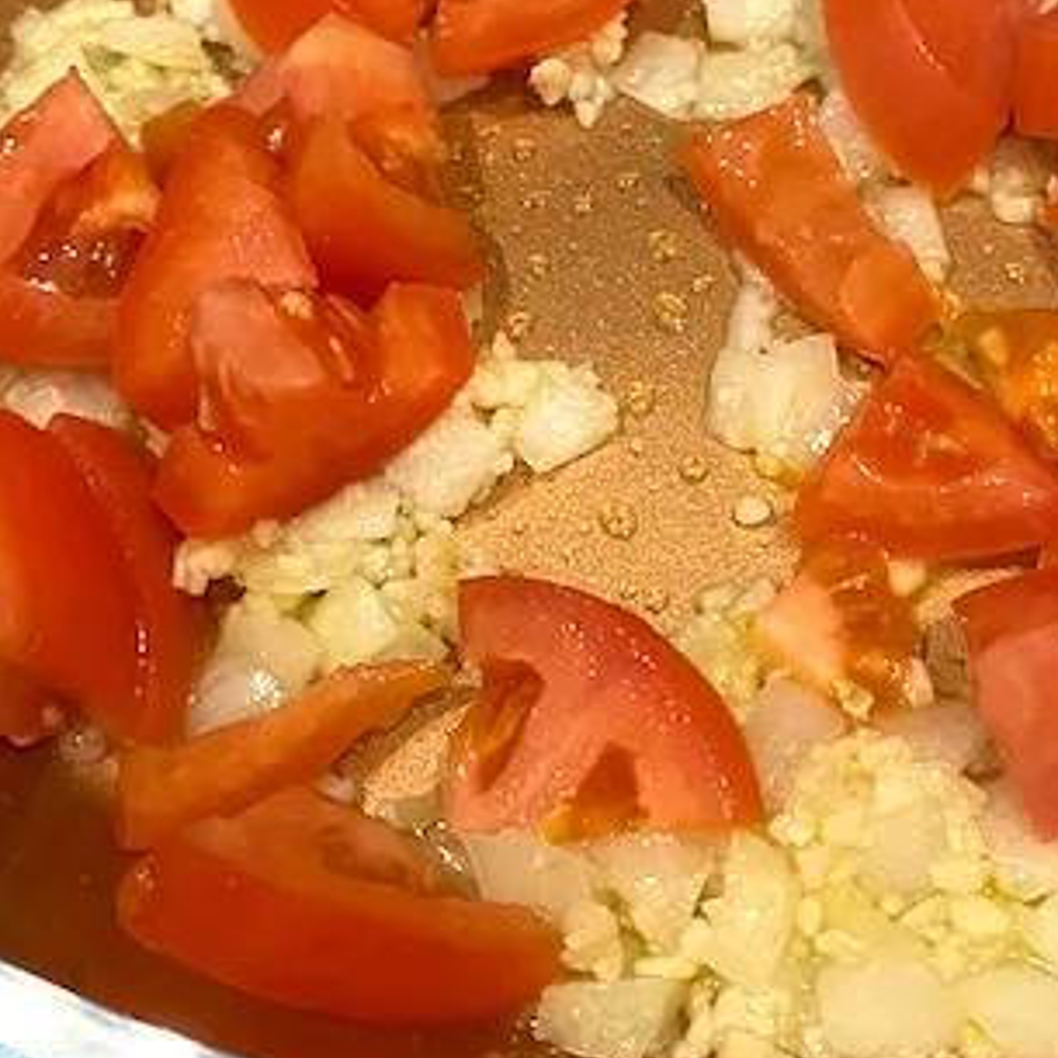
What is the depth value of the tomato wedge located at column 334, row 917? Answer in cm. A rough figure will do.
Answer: about 39 centimetres
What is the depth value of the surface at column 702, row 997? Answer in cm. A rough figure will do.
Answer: about 40 centimetres
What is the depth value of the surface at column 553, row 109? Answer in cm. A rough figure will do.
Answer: about 48 centimetres
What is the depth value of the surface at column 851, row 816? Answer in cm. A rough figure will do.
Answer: about 41 centimetres
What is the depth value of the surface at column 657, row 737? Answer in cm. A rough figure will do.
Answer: about 41 centimetres
